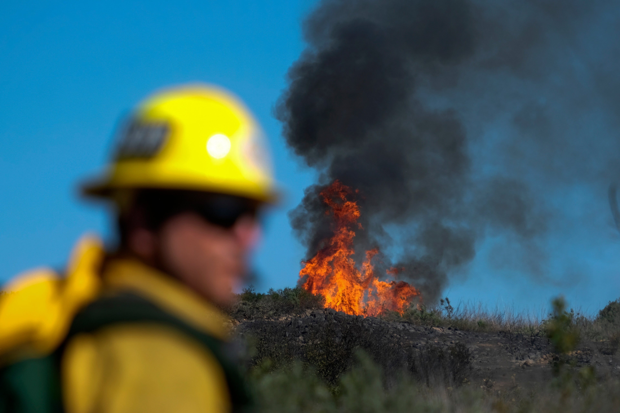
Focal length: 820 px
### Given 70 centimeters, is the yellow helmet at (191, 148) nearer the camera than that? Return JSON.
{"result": false}

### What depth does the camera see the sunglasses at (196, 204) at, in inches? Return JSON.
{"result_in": 50.7}

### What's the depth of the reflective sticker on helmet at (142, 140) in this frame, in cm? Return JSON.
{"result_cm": 135.1}

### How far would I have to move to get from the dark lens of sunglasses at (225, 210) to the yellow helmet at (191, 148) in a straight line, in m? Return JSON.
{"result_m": 0.128}

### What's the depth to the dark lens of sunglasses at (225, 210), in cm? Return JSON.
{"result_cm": 129.8}

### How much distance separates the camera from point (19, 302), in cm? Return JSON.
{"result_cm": 132.9}

